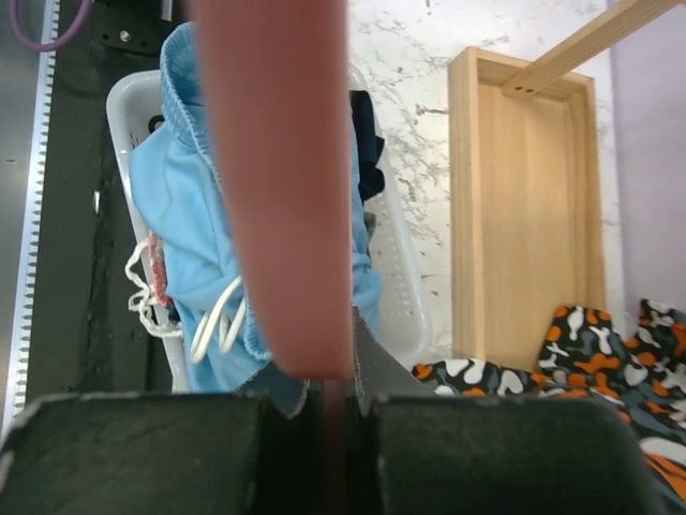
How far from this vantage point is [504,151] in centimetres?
64.2

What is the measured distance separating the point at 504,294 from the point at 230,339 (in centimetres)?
44.5

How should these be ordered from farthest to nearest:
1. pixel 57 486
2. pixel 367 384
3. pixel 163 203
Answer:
pixel 163 203, pixel 367 384, pixel 57 486

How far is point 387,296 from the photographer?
0.486m

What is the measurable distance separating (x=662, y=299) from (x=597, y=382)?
7.51 inches

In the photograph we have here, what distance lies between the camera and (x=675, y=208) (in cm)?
64.2

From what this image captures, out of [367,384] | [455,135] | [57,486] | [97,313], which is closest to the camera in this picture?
[57,486]

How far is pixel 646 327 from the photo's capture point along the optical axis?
2.187 ft

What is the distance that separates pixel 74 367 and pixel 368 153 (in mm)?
378

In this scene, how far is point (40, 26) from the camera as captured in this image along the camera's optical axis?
1.509 ft

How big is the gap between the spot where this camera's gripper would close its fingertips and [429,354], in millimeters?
453

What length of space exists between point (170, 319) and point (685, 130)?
0.771 m

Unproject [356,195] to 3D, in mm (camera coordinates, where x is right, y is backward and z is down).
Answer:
(15, -410, -61)

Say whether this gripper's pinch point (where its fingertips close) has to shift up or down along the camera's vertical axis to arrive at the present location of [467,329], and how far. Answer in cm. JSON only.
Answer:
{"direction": "down", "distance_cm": 7.4}

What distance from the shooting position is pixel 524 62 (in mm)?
608

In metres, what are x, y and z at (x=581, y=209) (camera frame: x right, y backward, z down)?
(0.379, -0.656, -0.076)

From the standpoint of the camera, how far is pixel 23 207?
435mm

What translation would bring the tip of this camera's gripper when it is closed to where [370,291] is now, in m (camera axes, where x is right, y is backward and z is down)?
(0.028, -0.230, 0.009)

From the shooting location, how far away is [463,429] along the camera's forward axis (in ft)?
0.107

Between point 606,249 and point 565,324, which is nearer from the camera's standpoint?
point 565,324

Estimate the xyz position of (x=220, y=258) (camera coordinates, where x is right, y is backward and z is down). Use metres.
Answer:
(-0.089, -0.310, 0.000)

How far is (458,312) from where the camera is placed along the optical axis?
57.4 centimetres

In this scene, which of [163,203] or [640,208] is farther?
[640,208]

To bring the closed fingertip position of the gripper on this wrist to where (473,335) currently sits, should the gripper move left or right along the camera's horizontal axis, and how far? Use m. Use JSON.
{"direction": "right", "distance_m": 0.173}

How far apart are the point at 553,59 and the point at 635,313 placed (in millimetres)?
431

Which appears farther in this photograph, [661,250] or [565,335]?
[661,250]

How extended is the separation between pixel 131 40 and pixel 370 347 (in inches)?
20.81
